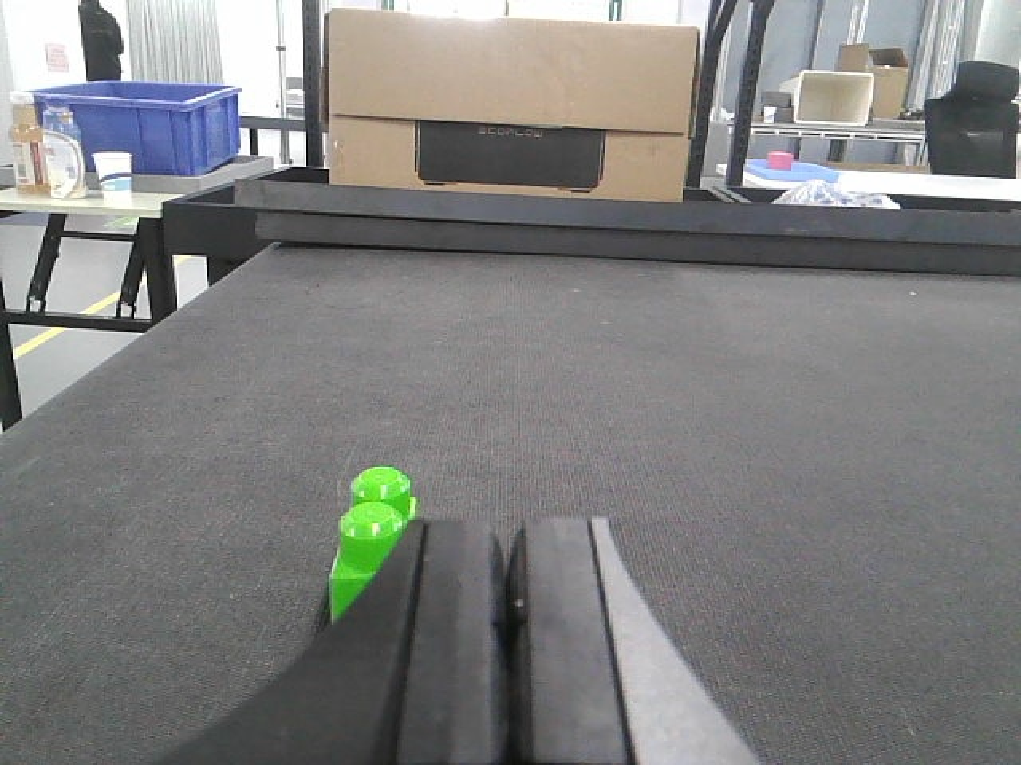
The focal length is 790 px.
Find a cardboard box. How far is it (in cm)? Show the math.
Position in the image: (511, 96)
Edge pixels: (325, 96), (692, 115)
Size in the image = √((692 - 325)² + (115 - 96)²) = 367 px
True size ≈ 45.7 cm
Distance from the camera = focal length × true size / size in the image = 790 × 45.7 / 367 = 98.4 cm
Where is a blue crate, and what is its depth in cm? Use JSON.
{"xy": [136, 125], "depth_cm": 147.0}
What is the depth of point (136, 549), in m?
0.387
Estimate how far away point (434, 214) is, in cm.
98.1
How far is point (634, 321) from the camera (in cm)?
77.6
